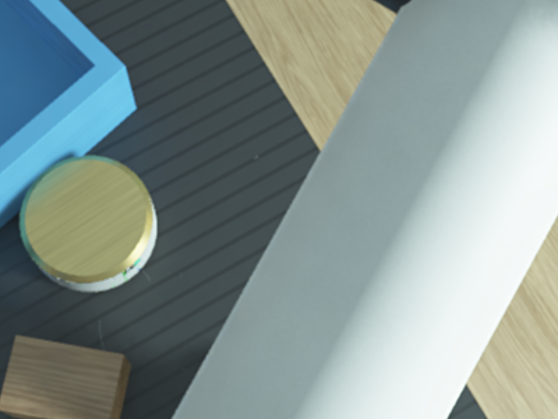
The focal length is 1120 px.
<question>For this photo, is the block near (64, 384) or the point at (327, 381) closer to the camera?</question>
<answer>the point at (327, 381)</answer>
<question>Does the can near (88, 224) appear deeper in the image than the point at (521, 317)? Write 1 for yes and 0 for no.</question>
<answer>0</answer>
<question>Distance of the point at (131, 266) from camera < 50 cm? Write 1 for yes and 0 for no.</question>
<answer>0</answer>
<question>Quick check: how far is the point at (131, 266) from the can near (88, 224)?</question>
<answer>about 4 cm</answer>
<question>What's the length of the vector from the block near (64, 384) to the point at (32, 4)?</question>
<answer>about 24 cm</answer>
<question>does the point at (83, 123) sit further than 90 cm away from the lens
Write 1 for yes and 0 for no.</question>
<answer>0</answer>
<question>Quick one: depth of the point at (32, 4)?</question>
<answer>about 72 cm</answer>
<question>What depth does the camera see the point at (78, 201) at?</question>
<answer>about 72 cm</answer>
